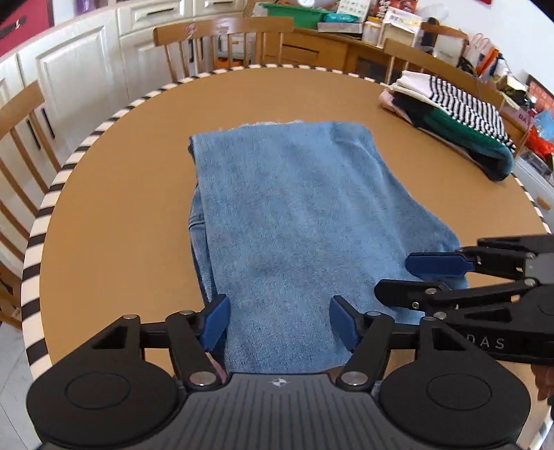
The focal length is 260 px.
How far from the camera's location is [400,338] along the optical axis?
8.4 cm

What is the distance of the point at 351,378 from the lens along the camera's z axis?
59 millimetres

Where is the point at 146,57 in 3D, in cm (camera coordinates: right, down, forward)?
(-59.7, -80.1, 82.3)

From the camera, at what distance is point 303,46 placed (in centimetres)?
84.8

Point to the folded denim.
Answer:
(294, 221)

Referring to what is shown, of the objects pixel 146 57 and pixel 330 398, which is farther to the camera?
pixel 146 57

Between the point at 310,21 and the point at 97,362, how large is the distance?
45.38 inches

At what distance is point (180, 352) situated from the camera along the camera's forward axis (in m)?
0.07

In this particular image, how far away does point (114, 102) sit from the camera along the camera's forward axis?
820 mm

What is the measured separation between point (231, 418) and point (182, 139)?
368mm

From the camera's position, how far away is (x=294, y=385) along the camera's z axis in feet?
0.19

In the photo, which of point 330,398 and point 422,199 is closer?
point 330,398

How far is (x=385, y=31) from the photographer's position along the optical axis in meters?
0.65

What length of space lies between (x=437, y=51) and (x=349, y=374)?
3.574 feet

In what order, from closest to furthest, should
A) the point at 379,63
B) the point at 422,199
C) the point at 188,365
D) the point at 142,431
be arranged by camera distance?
the point at 142,431 → the point at 188,365 → the point at 422,199 → the point at 379,63

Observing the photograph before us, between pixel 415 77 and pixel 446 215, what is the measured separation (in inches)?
15.55

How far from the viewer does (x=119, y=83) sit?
788 millimetres

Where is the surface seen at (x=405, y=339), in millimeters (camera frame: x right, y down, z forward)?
(48, 39, 83)
